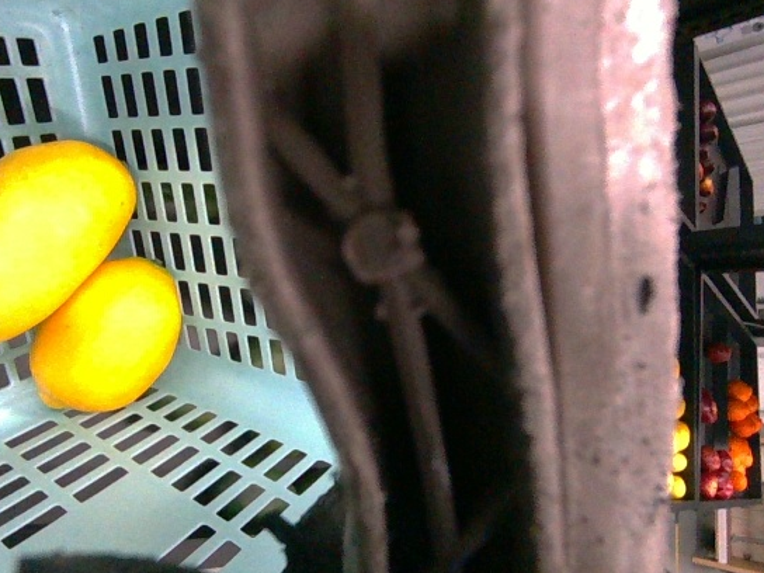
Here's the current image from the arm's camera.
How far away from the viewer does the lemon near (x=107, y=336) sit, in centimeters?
Roughly 26.8 centimeters.

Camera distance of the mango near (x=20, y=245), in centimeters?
Roughly 22.8 centimeters.

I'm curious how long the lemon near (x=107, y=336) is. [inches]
Roughly 3.5 inches.

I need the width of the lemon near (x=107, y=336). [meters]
Roughly 0.058 meters.

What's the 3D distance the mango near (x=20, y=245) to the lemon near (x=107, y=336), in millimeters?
Roughly 59 millimeters.

